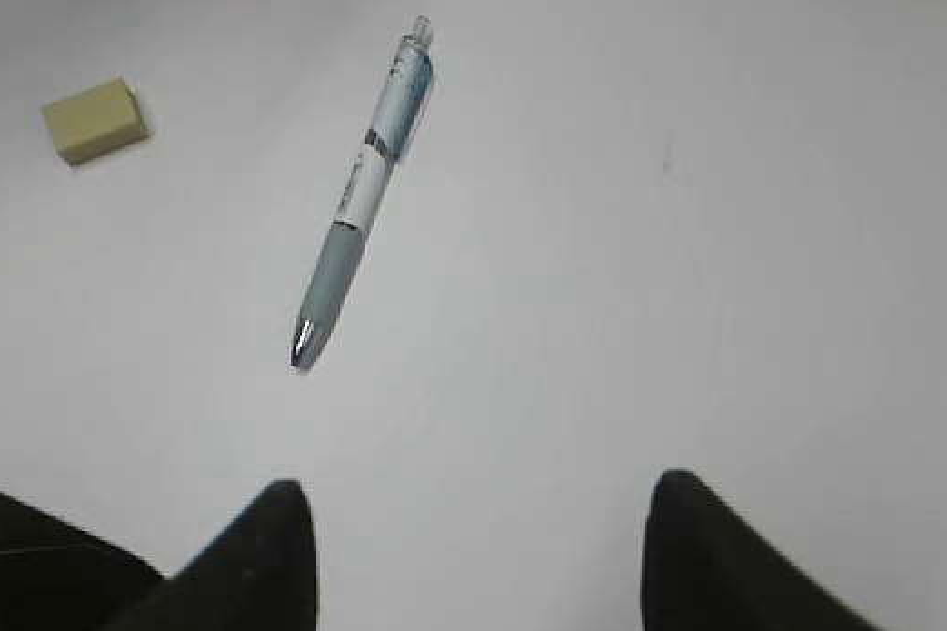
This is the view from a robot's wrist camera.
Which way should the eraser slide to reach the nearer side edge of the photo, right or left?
Left
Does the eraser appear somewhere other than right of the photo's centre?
Yes
